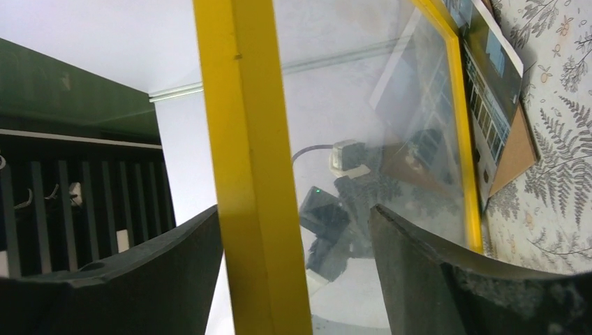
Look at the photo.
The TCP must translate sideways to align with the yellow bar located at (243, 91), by 18 mm to the left.
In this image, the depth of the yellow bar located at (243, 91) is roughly 99 mm.
